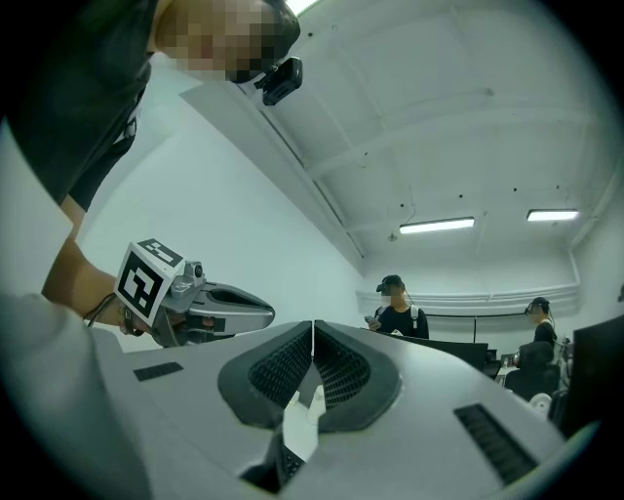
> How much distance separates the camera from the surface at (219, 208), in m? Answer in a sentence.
Looking through the camera, the surface at (219, 208) is about 1.317 m away.
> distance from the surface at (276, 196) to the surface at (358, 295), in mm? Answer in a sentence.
The actual distance between the surface at (276, 196) and the surface at (358, 295) is close to 2859 mm.
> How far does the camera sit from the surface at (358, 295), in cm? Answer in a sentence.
The range from the camera to the surface at (358, 295) is 341.1 cm.
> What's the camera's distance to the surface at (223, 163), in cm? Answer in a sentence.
Along the camera's viewing axis, the surface at (223, 163) is 138.8 cm out.
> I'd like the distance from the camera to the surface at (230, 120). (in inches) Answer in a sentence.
From the viewpoint of this photo, the surface at (230, 120) is 59.5 in away.
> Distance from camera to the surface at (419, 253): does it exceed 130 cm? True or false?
true
